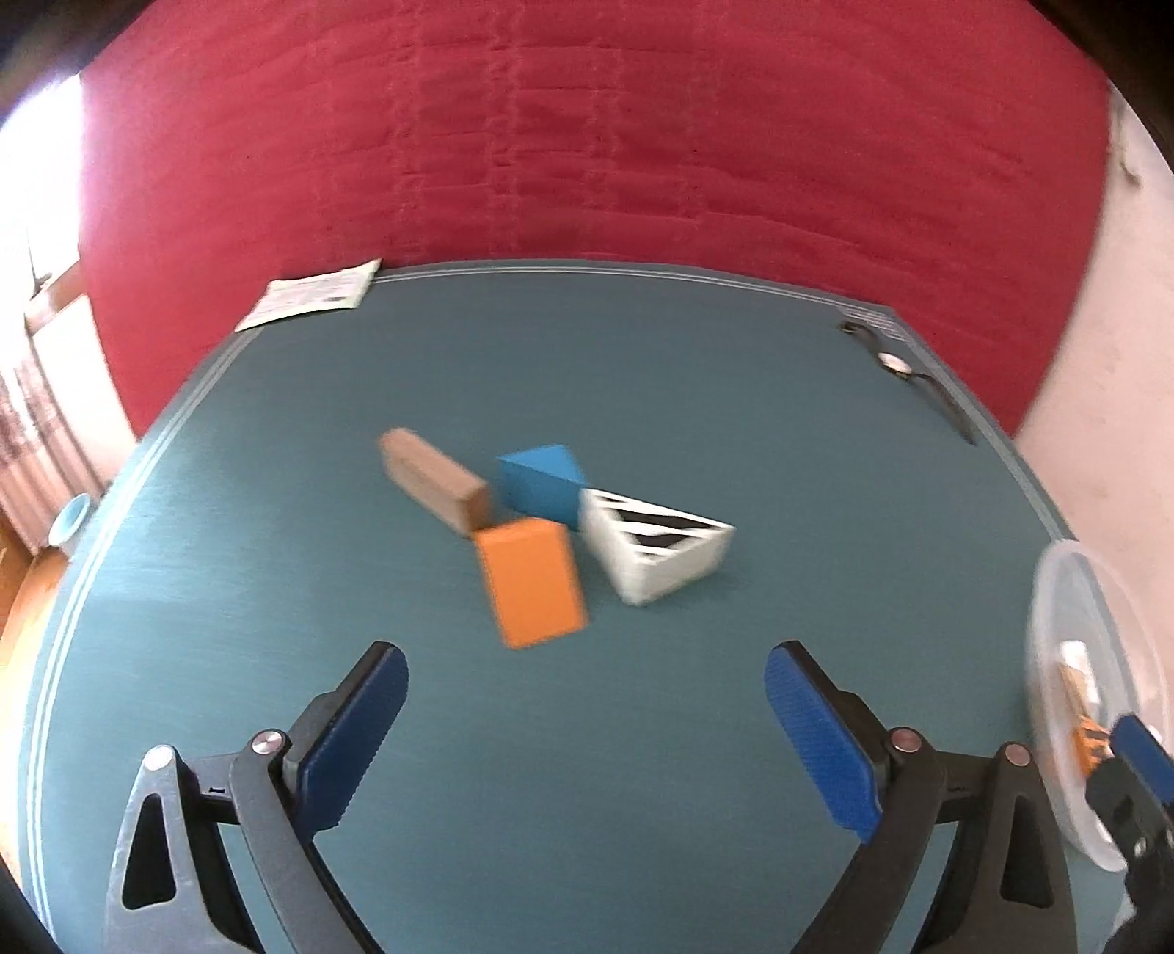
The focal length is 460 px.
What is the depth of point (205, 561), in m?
0.17
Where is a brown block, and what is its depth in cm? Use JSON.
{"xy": [430, 478], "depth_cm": 17.9}
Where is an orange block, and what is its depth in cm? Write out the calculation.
Position in the image: (532, 577)
Endpoints: (488, 592), (575, 569)
Apparent span = sqrt((575 - 488)^2 + (592 - 569)^2) = 90 px
Physical span ≈ 3.3 cm
Depth = focal length * physical span / apparent span = 460 * 3.3 / 90 = 16.9 cm
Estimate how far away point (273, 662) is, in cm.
14.6
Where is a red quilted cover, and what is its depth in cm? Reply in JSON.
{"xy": [637, 147], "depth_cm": 34.3}
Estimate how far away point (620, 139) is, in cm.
33.7
